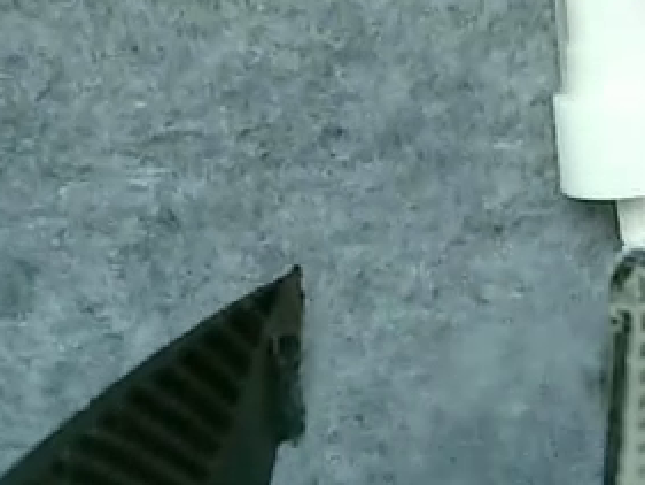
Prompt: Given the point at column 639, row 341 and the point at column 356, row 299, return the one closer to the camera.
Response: The point at column 639, row 341

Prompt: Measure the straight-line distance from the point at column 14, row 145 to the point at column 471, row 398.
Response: 3.9 inches

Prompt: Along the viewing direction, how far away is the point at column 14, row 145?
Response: 7.7 inches

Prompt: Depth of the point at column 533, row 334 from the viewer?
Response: 7.6 inches

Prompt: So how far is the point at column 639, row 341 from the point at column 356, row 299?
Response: 3.3 inches

